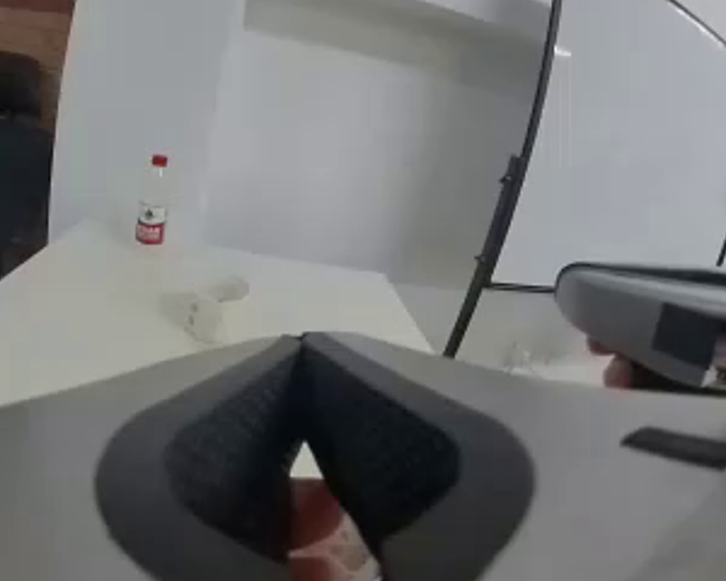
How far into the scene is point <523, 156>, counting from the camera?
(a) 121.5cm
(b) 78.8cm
b
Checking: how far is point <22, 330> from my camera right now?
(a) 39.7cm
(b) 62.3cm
a
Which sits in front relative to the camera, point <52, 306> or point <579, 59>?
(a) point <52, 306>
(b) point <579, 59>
a
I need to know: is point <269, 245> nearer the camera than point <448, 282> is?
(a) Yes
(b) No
a
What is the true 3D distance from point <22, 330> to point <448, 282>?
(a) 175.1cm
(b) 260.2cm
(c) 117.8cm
c
